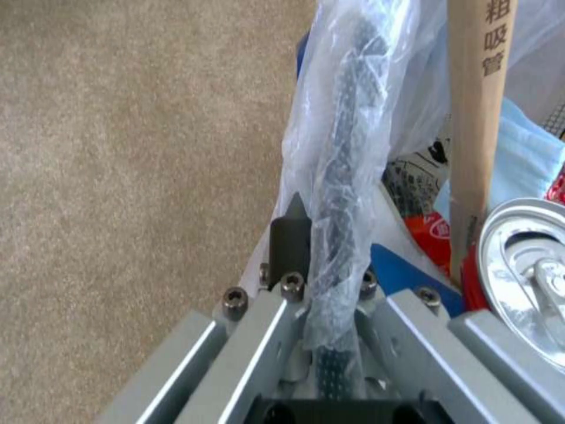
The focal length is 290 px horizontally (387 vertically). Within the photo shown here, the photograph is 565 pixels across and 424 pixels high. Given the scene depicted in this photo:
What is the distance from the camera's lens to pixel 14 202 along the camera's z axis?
39.3cm

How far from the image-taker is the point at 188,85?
19.62 inches

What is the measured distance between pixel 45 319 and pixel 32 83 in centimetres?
28.3

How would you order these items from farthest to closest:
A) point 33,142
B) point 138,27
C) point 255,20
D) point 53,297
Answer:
point 255,20
point 138,27
point 33,142
point 53,297

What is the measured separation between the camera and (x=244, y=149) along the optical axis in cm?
48.4

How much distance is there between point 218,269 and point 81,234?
0.19 m

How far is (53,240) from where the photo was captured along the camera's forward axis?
0.39 metres

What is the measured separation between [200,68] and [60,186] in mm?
262

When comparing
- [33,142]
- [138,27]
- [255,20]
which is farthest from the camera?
[255,20]

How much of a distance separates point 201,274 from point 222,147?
0.16 metres

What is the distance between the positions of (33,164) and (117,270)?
6.92 inches

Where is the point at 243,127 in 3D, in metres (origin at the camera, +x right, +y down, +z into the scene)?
(-0.065, -0.112, 0.497)

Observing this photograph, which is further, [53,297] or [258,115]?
[258,115]

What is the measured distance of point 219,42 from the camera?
53.8 cm

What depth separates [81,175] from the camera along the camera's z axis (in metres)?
0.42

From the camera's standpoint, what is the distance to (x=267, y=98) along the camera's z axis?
1.720 feet

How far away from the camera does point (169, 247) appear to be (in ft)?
1.36

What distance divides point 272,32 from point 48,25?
0.39 metres

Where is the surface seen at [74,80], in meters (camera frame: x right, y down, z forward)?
(-0.335, -0.161, 0.460)

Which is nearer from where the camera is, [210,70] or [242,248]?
[242,248]

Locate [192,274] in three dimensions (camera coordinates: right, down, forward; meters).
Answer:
(-0.127, 0.066, 0.412)

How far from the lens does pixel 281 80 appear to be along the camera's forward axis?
21.34 inches
